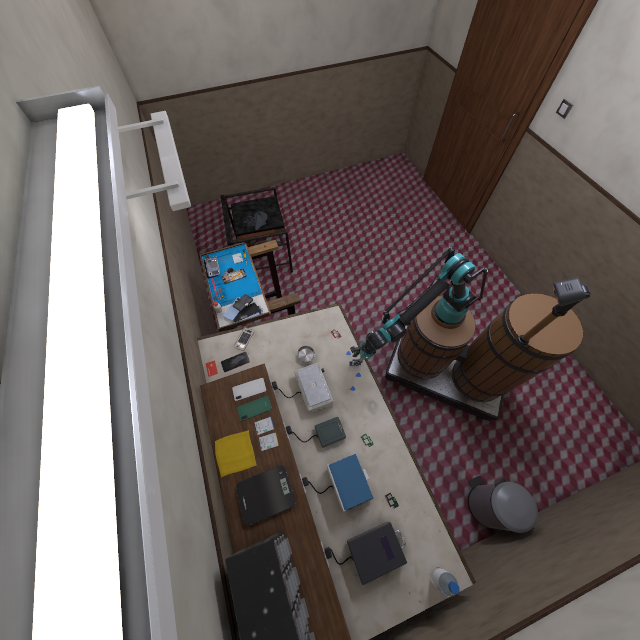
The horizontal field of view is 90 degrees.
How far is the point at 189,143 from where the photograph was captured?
3024 mm

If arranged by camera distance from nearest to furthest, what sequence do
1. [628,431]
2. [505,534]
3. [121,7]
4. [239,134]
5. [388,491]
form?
[388,491]
[505,534]
[121,7]
[628,431]
[239,134]

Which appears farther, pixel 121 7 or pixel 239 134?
pixel 239 134

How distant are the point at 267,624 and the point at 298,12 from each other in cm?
366.7

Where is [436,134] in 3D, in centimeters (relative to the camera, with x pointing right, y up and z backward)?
(120.0, 191.1, -330.9)

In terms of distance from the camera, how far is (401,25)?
112.41 inches

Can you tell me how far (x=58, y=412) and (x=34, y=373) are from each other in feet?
0.357

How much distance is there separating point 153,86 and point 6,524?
319.1cm

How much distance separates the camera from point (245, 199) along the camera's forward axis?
3.610m

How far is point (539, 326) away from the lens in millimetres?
1455

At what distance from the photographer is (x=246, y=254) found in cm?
221.7

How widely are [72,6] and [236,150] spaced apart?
165.5cm

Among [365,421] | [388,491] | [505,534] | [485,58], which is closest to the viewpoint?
[388,491]

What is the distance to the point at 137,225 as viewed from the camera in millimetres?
1499

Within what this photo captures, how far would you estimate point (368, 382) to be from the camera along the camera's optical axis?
1.761 m

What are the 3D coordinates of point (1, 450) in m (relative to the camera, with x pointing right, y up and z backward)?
(-0.442, -0.181, -0.445)

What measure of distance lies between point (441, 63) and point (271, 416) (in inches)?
136.46

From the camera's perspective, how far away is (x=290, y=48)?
2.700m

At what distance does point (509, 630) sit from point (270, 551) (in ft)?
2.654

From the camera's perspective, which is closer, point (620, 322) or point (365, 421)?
point (365, 421)

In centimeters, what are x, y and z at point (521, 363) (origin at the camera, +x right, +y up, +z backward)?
(106.5, -23.0, -169.8)

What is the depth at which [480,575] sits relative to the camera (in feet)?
5.039

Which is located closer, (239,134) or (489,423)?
(489,423)
